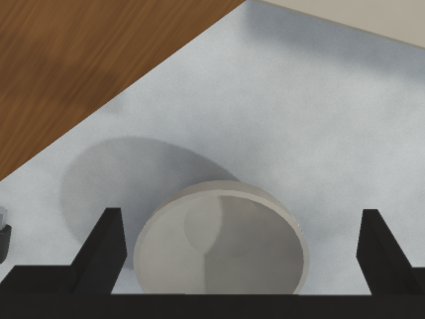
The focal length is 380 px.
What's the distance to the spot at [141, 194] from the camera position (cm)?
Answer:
22.5
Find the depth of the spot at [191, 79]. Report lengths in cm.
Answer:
19.5
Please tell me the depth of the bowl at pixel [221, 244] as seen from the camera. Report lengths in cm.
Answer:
23.3
